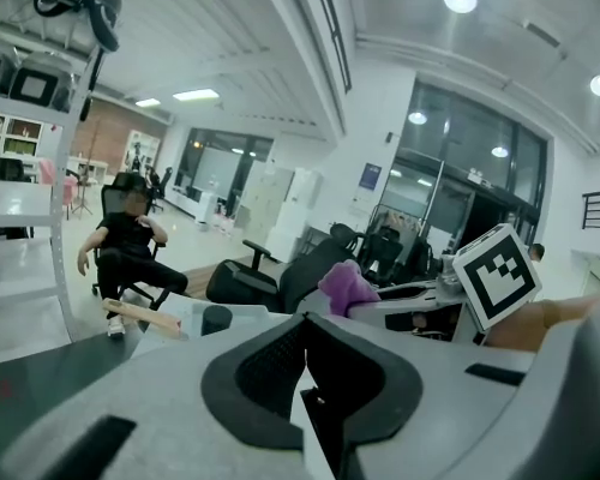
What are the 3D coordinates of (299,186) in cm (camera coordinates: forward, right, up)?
(307.9, -1.0, 93.5)

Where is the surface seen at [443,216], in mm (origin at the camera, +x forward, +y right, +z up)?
(2836, 2660, 394)

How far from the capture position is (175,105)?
343.8 cm

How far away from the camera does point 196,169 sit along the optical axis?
453.0cm

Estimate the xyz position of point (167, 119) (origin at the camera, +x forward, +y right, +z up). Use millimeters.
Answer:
(3813, -3785, 3353)

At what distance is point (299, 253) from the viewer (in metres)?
3.328

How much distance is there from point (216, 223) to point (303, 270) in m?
3.430

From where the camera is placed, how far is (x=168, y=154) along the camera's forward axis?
4.312 meters

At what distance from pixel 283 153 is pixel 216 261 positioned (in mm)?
2458

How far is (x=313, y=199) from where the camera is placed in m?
3.192

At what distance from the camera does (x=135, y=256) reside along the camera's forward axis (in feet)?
3.664

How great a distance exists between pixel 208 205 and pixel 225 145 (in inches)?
69.52

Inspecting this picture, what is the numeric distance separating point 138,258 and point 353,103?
4.077m

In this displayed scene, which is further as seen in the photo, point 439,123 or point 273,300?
point 439,123

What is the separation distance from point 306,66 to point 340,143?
1.946 meters

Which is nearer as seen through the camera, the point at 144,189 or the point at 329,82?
the point at 144,189

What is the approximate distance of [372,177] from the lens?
2.978 meters

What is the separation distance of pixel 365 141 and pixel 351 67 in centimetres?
184.6

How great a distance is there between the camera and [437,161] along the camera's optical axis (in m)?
2.733

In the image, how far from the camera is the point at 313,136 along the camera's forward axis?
3208 millimetres

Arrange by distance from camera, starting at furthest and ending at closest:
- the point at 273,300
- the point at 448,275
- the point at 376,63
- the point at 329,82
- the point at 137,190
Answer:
the point at 376,63 > the point at 329,82 > the point at 137,190 > the point at 273,300 > the point at 448,275

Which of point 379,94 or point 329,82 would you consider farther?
point 379,94

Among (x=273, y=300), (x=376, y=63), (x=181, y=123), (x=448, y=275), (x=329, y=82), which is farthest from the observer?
(x=181, y=123)
